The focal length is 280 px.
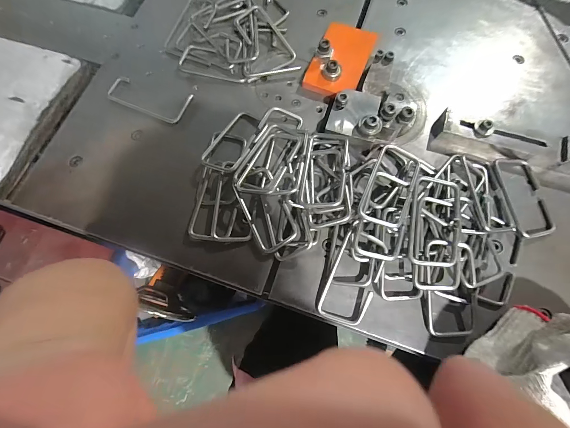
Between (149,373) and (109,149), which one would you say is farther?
(149,373)

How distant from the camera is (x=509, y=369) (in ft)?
0.88

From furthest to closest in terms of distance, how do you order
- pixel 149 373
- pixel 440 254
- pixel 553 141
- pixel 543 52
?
1. pixel 149 373
2. pixel 543 52
3. pixel 553 141
4. pixel 440 254

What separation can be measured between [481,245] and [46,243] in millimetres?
792

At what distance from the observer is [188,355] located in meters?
1.08

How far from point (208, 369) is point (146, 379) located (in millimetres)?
234

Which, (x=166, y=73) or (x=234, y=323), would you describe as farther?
(x=234, y=323)

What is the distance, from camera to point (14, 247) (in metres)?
0.60

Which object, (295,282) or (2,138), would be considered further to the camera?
(2,138)

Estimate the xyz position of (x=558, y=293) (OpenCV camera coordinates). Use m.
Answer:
(0.319, 0.093, 0.326)

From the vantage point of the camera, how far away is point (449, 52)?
1.439 ft

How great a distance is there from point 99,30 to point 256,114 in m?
0.31

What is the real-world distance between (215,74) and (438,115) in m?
0.33

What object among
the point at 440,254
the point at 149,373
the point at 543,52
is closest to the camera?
the point at 440,254

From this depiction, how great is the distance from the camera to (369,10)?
45.7 centimetres

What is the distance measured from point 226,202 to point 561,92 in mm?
502

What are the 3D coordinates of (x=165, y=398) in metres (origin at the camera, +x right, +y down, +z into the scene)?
(-0.441, 0.679, 1.025)

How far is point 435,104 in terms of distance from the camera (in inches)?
15.84

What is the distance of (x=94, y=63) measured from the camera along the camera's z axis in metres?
0.43

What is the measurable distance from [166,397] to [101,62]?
3.596ft

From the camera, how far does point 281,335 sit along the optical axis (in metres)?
0.58

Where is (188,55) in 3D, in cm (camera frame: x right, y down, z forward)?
(-14.7, -24.3, 42.7)

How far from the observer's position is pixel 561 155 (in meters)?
0.35
